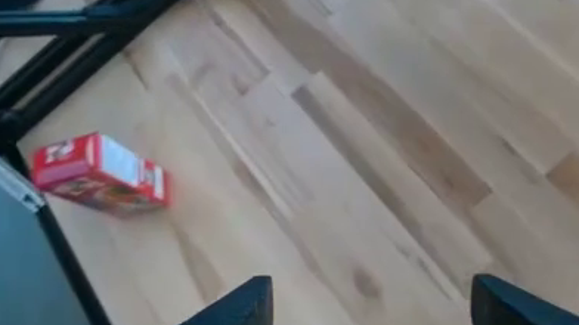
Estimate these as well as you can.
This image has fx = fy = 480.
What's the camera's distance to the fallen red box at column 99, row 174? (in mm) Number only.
449
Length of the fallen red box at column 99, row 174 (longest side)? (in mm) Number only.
139
